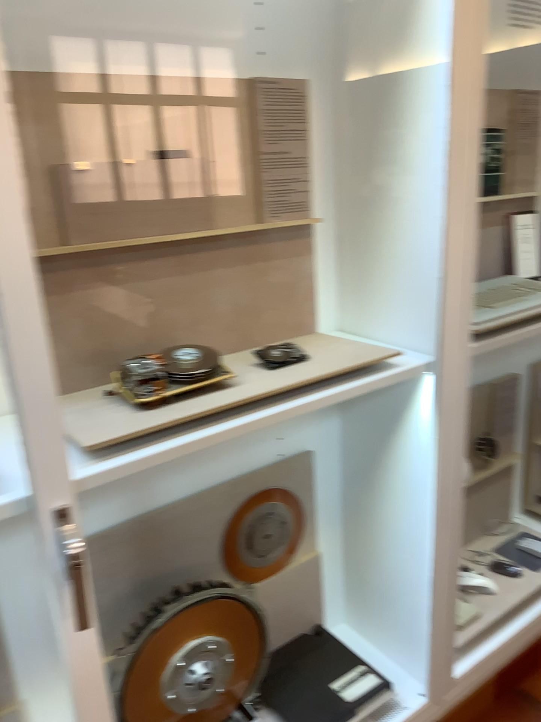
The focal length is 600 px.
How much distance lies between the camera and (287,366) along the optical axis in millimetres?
1275

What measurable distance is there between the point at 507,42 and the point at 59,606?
1.90 metres

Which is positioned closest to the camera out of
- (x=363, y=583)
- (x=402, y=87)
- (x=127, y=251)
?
(x=127, y=251)

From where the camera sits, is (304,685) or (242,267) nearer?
(242,267)

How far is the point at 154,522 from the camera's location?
4.71ft

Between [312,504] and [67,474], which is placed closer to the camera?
[67,474]

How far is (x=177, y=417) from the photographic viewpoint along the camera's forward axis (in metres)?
1.06

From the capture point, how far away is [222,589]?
4.73ft

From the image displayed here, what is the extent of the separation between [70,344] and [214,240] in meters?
0.40

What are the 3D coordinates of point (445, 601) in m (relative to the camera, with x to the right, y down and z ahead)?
(0.46, 0.64, 1.56)

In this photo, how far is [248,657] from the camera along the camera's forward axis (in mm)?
1467

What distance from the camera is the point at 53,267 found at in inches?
45.7

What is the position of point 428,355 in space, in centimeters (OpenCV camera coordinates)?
(36, 1, 135)

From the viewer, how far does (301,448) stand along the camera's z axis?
5.44 feet

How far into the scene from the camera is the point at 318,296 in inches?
60.4

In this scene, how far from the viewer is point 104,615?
1.40m

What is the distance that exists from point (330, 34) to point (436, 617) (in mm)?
1472

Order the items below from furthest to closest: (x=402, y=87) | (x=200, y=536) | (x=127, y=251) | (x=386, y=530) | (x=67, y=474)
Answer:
(x=386, y=530) > (x=200, y=536) > (x=402, y=87) > (x=127, y=251) > (x=67, y=474)

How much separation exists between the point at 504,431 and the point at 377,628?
81 centimetres

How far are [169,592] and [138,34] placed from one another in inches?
49.6

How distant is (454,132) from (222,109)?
49 centimetres

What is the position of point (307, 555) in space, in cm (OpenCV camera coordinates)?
(11, 59, 176)
